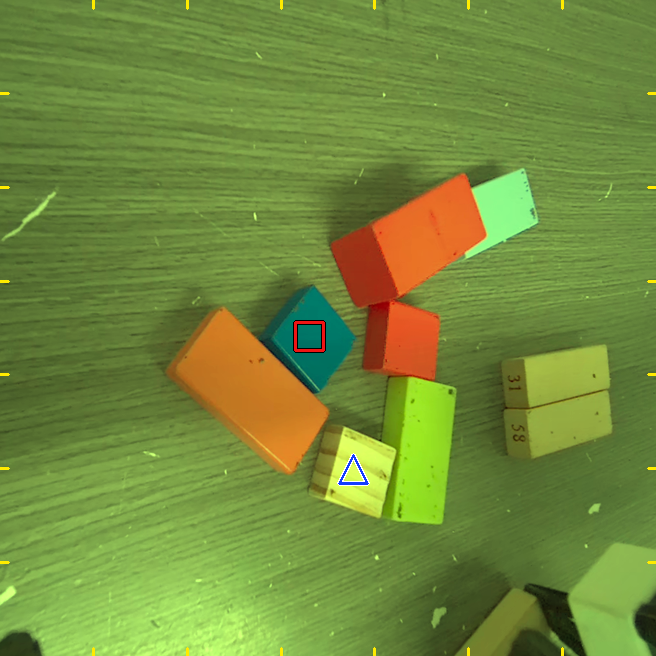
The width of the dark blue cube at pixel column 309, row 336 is 0.032m.
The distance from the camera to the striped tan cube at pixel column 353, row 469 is 0.202m.
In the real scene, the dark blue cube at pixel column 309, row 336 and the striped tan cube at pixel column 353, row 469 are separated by 0.055m, point to point.
